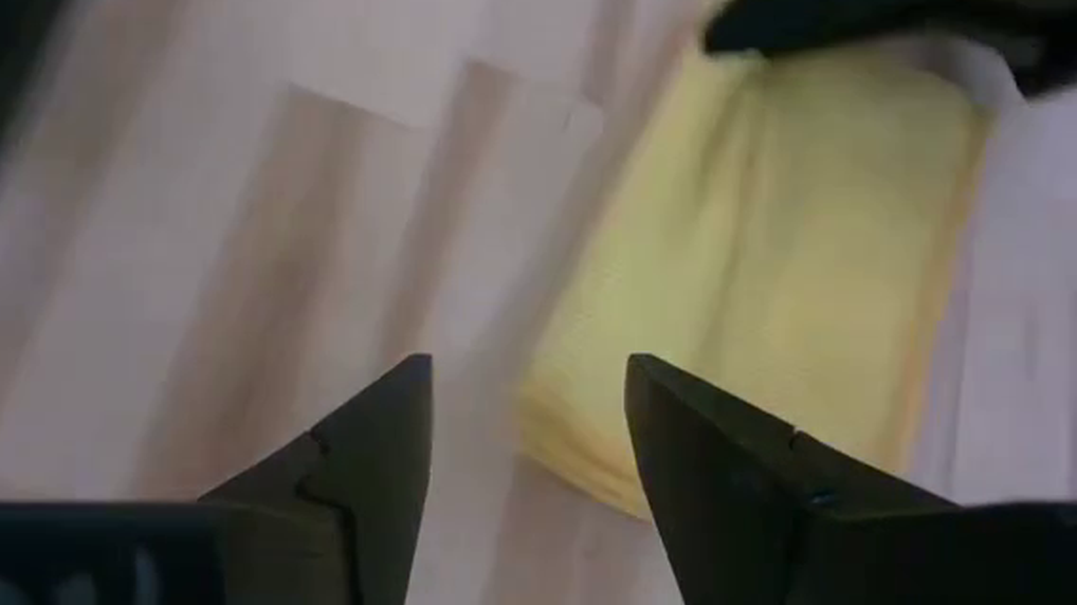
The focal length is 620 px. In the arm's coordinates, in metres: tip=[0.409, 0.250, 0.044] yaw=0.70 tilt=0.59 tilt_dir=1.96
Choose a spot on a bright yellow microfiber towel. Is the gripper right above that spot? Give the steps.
Bright yellow microfiber towel: at (763, 270)
Spot straight below the gripper: (470, 380)
Error right in the picture ≈ 0.088 m
Error up in the picture ≈ 0.033 m
Picture right, in the arm's axes = (cos(yaw), sin(yaw)) = (cos(0.70), sin(0.70)) = (0.765, 0.644)
Picture up, in the arm's axes = (-sin(yaw), cos(yaw)) = (-0.644, 0.765)
Move = error right × picture right + error up × picture up = 0.088 × (0.765, 0.644) + 0.033 × (-0.644, 0.765) = (0.046, 0.082) m
Goal = tip + move = (0.409, 0.250) + (0.046, 0.082) = (0.455, 0.332) m
Length of the move = √(0.046² + 0.082²) = 0.094 m
Lined up (within 0.02 m)? 0.094 ≥ 0.02, so no
